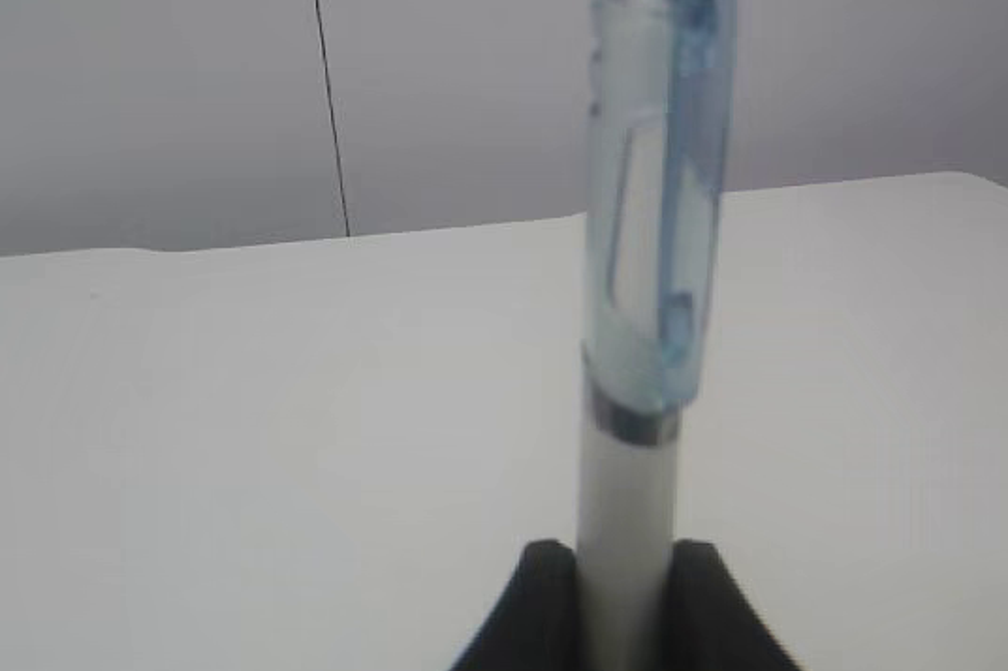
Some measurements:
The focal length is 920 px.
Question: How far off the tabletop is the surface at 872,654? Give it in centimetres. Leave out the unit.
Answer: 0.0

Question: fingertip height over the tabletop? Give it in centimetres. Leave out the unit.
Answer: 18.7

